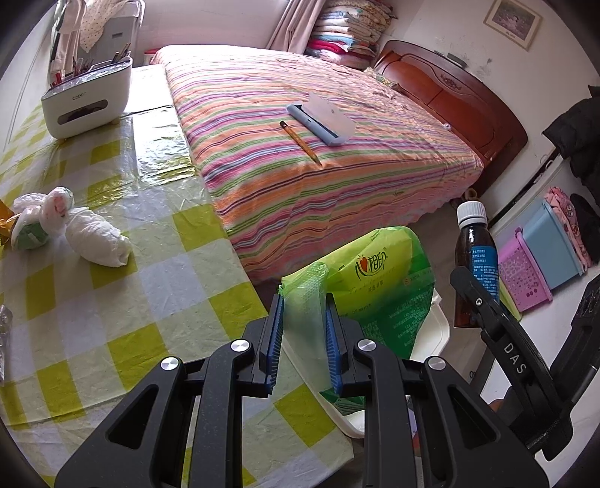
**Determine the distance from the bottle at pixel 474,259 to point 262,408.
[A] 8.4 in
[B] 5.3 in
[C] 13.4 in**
[A]

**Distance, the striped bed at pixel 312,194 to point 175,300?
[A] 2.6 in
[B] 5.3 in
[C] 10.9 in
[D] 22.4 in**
[C]

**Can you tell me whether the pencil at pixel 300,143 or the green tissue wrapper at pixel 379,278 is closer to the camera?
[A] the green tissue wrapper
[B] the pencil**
[A]

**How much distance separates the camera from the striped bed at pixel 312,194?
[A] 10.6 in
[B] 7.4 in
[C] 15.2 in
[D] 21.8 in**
[C]

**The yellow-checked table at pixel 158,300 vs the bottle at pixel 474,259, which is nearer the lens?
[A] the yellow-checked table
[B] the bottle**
[B]

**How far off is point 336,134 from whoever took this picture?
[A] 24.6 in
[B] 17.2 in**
[B]

